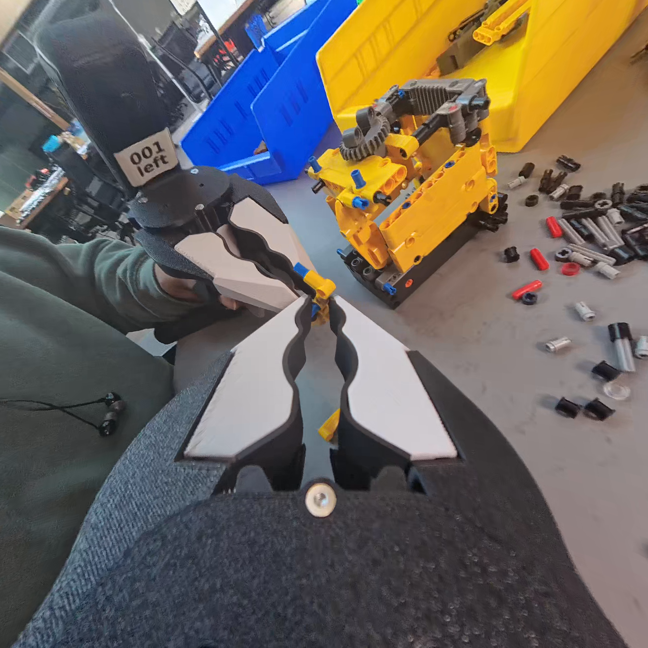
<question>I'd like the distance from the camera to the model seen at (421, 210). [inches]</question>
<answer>6 inches</answer>
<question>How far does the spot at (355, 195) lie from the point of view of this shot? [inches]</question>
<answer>6 inches</answer>
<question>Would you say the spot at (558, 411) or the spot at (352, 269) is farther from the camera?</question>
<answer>The spot at (352, 269)</answer>
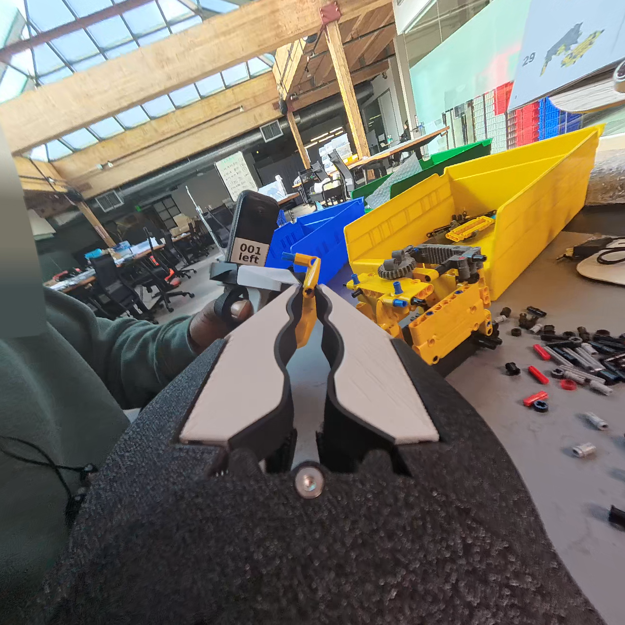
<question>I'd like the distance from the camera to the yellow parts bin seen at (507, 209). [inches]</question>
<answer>9 inches</answer>
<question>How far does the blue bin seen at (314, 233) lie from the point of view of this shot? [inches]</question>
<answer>18 inches</answer>
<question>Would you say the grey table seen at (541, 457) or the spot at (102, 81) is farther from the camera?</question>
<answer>The spot at (102, 81)</answer>
